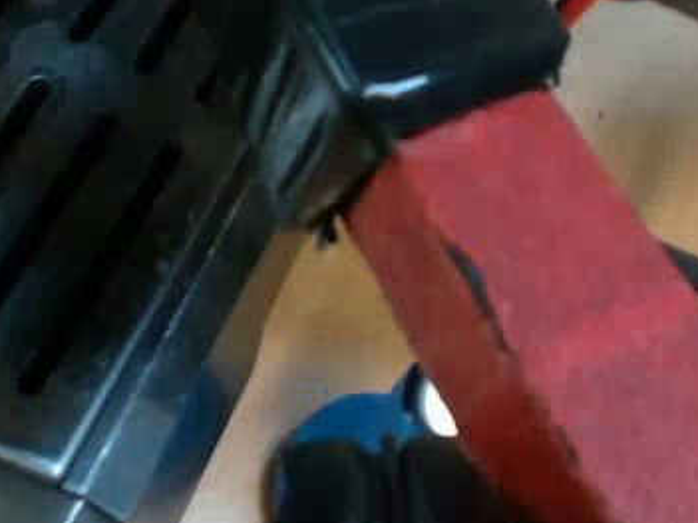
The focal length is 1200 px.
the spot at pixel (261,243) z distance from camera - 26.6 cm
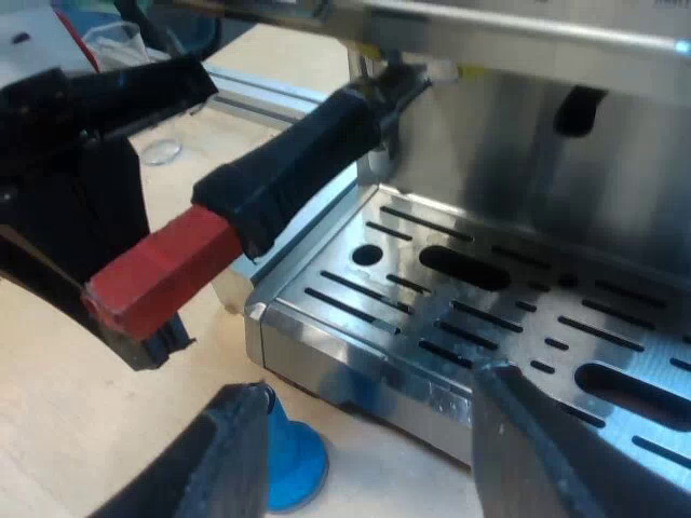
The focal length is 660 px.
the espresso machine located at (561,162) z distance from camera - 34.4 cm
